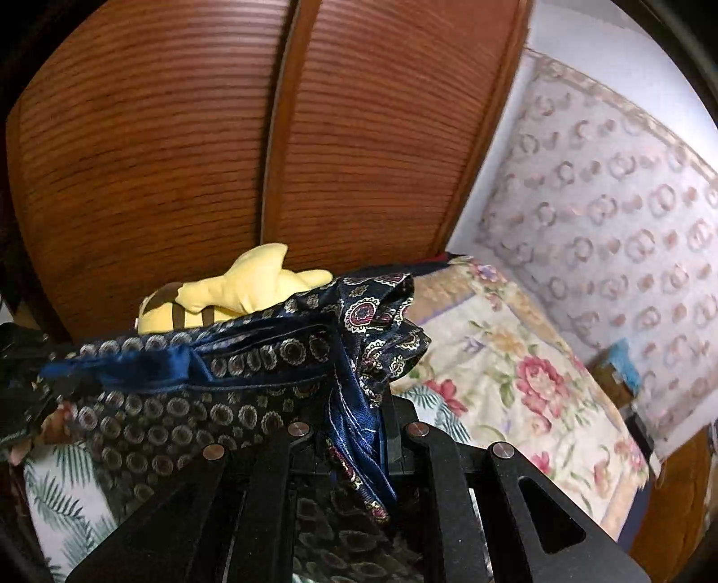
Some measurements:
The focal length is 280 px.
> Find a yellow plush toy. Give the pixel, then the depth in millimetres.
(233, 286), 448 millimetres
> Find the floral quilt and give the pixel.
(516, 368)
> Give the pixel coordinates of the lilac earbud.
Not visible.
